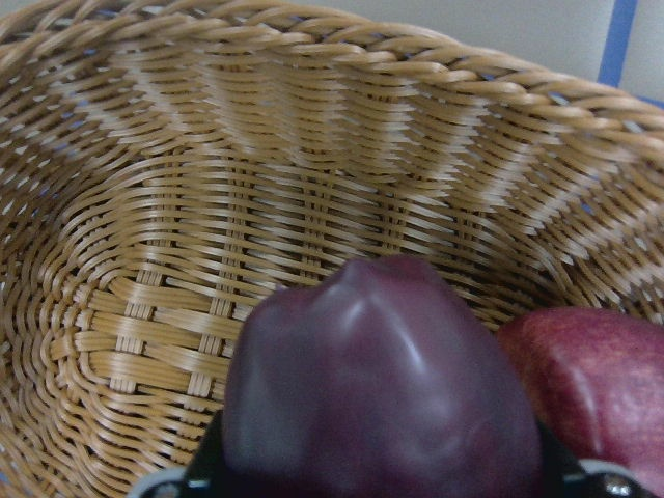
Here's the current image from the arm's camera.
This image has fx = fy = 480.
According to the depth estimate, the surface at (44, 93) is 6.7 inches from the camera.
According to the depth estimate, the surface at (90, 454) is 8.2 inches from the camera.
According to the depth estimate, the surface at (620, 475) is 4.2 inches from the camera.
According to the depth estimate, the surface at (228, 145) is 8.2 inches from the camera.
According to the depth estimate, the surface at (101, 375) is 8.2 inches from the camera.
